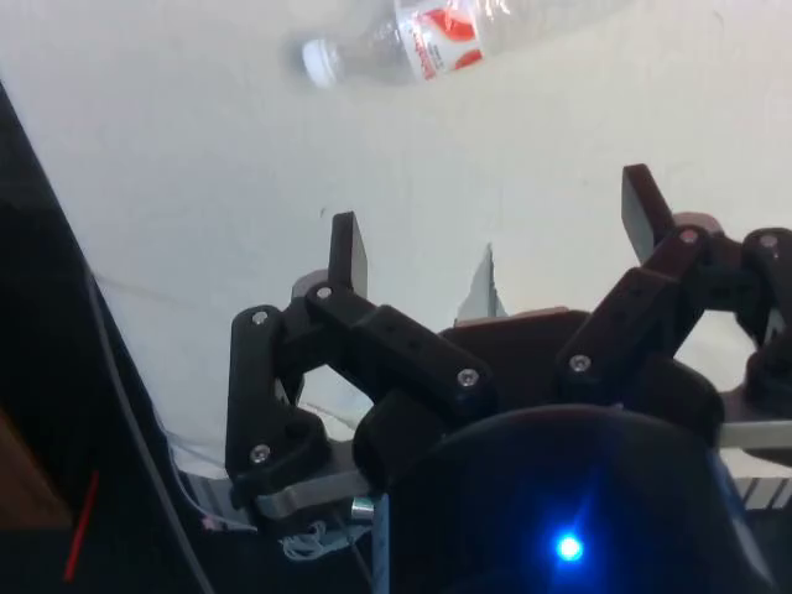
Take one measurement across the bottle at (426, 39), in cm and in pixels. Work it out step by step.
Real size: about 19.4 cm
Opposite edges: (303, 47), (568, 30)
Apparent size = sqrt((568 - 303)^2 + (47 - 30)^2) = 266 px
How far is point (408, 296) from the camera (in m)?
0.744
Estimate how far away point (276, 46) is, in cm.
55.8
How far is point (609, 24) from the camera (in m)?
0.550
